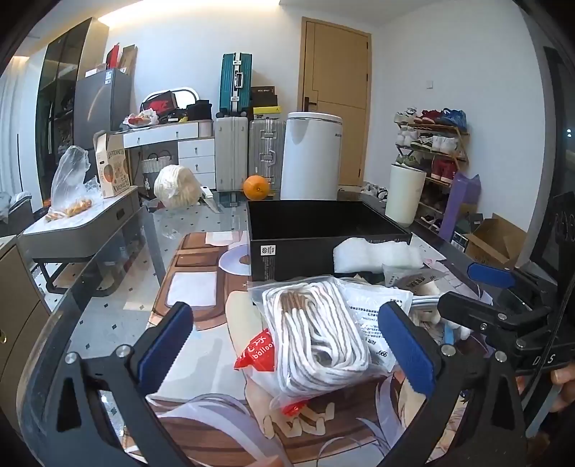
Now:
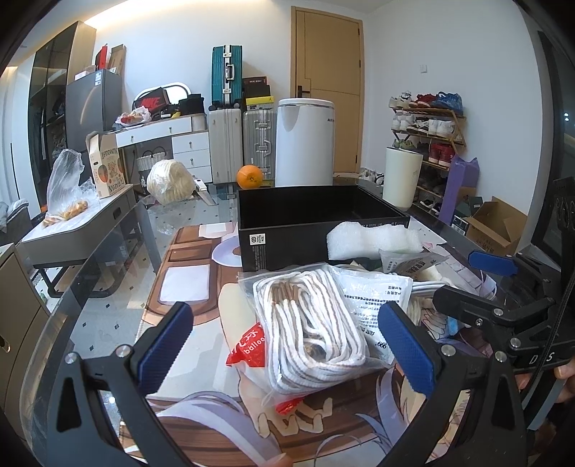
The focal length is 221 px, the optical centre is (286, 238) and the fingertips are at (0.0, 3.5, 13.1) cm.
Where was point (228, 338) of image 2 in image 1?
[235, 344]
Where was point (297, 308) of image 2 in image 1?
[305, 317]
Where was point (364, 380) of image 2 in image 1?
[364, 388]
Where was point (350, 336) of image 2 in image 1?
[355, 344]
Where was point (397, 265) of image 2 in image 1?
[398, 280]
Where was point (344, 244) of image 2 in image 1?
[350, 258]
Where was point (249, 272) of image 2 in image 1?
[258, 282]
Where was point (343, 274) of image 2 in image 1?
[347, 287]
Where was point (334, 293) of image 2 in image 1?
[339, 304]
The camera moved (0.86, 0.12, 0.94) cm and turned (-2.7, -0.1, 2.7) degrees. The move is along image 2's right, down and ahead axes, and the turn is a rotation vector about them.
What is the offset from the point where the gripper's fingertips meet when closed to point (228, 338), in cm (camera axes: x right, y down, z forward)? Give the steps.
In image 1: (235, 344)
Lens distortion: too large to triangulate
Depth by eye ~ 16.6 cm
Right of the camera ~ -4.9 cm
Down from the camera ~ 8.3 cm
From the fingertips = (right, down, depth) - fingertips = (-4.9, 8.3, 16.6) - (0.0, 3.5, 13.1) = (-4.9, 4.8, 3.5) cm
Between the fingers? no
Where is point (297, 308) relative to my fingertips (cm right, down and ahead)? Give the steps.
In image 1: (305, 317)
Lens distortion: too large to triangulate
Depth by eye ~ 14.0 cm
Right of the camera ~ 0.7 cm
Down from the camera ~ 4.6 cm
From the fingertips = (right, down, depth) - fingertips = (0.7, 4.6, 14.0) - (0.0, 3.5, 13.1) = (0.7, 1.1, 0.9) cm
Between the fingers? maybe
